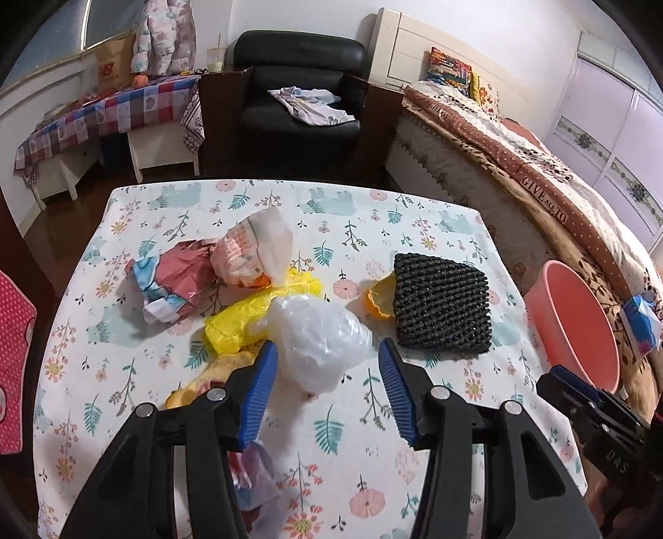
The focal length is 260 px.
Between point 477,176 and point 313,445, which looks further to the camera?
point 477,176

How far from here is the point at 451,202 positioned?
813 mm

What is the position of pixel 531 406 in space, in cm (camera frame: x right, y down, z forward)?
(19.2, 11.9, 16.5)

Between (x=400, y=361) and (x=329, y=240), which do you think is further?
(x=329, y=240)

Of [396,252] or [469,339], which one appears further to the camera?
[396,252]

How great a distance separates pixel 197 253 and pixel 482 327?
23.8cm

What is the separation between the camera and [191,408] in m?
0.065

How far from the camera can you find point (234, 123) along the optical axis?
2.907 ft

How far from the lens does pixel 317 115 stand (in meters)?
0.936

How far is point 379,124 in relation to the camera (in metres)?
1.017

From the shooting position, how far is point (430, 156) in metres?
0.890

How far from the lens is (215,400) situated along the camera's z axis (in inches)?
2.78

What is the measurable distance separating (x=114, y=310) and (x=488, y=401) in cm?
32.3

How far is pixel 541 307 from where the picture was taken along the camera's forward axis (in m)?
0.222

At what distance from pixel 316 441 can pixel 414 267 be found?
148mm

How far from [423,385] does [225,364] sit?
11.7 centimetres

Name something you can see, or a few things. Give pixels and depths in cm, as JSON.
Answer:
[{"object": "white plastic bag", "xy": [319, 344], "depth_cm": 13.5}]

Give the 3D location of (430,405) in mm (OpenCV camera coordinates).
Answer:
(33, 40, 72)
